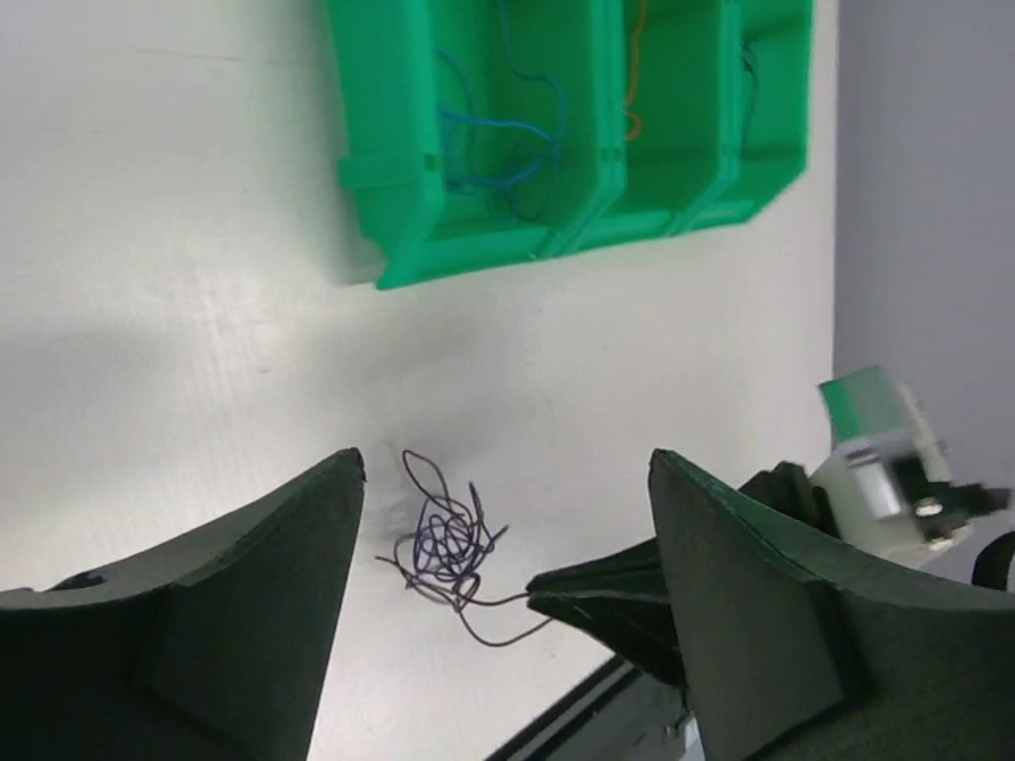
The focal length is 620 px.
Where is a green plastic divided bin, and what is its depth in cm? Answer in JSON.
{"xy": [383, 48], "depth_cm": 25.9}
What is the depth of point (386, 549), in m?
0.36
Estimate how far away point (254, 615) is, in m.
0.09
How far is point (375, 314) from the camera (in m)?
0.34
